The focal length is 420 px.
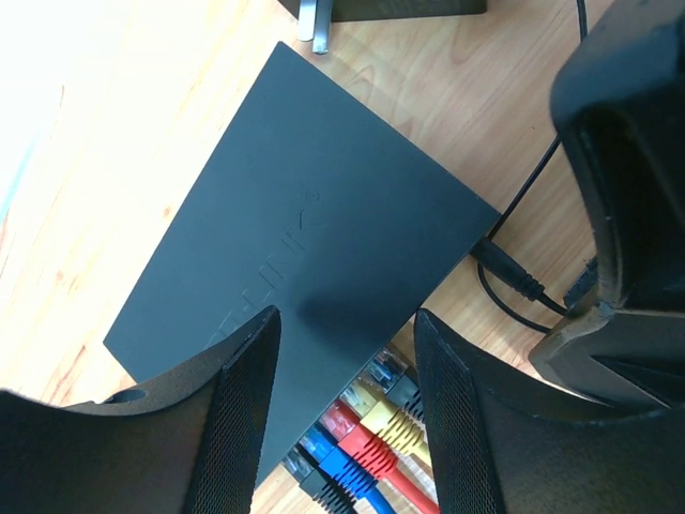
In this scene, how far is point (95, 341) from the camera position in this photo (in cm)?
23.4

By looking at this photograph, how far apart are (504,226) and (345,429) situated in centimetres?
9.9

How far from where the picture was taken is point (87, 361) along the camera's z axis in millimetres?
239

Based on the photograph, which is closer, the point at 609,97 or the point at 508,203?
the point at 609,97

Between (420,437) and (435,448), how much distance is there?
4.9 centimetres

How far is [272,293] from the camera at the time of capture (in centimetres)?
15.9

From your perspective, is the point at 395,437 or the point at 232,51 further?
the point at 232,51

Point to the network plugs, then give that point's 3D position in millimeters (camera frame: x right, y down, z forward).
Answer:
(364, 439), at (6, 70, 162)

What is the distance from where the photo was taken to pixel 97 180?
0.22m

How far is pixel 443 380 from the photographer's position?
0.336 feet

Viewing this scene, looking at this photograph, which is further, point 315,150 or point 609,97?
point 315,150

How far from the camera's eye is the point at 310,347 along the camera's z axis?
0.16 m

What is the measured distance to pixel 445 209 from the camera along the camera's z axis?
0.13 m

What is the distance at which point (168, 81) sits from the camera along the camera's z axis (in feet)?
0.65

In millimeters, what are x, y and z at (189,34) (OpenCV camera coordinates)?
(-73, -103, 190)

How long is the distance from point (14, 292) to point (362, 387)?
235mm

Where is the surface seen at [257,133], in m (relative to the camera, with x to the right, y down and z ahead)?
(-0.034, -0.047, 0.154)

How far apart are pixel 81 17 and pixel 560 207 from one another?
246 mm
